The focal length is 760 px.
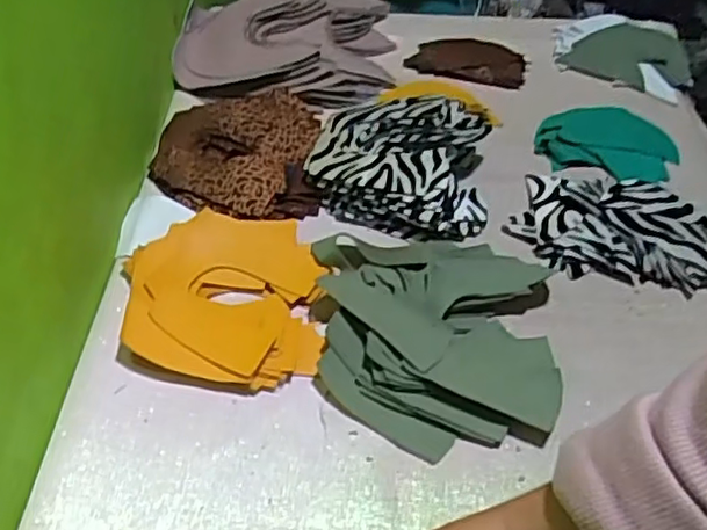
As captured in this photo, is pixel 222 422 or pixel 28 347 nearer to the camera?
pixel 28 347

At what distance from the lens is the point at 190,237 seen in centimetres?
70.0

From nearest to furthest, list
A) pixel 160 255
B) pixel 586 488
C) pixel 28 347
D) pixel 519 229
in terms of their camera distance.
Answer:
pixel 586 488 → pixel 28 347 → pixel 160 255 → pixel 519 229

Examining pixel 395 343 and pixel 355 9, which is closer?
pixel 395 343

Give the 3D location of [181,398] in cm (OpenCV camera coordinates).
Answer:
(-14.0, 10.9, 60.5)

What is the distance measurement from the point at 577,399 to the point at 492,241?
0.556 feet

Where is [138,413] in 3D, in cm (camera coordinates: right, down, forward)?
(-17.2, 11.9, 59.2)

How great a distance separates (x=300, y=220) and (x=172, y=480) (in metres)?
0.29

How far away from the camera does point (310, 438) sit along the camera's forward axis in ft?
1.92

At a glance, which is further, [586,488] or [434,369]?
[434,369]

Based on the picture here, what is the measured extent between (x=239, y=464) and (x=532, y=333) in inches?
11.05

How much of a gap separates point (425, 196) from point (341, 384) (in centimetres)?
20.3

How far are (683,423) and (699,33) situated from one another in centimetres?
101.5

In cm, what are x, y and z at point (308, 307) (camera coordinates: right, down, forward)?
(-4.0, 3.8, 66.5)

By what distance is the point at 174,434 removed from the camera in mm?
585

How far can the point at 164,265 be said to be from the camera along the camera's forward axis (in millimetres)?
669

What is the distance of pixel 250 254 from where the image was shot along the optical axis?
2.267ft

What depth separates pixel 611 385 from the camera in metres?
0.64

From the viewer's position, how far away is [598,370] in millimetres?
653

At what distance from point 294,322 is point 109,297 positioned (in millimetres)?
174

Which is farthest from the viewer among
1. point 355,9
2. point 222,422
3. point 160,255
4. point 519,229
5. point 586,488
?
point 355,9

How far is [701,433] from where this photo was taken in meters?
0.31

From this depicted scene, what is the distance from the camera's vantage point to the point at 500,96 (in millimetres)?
902
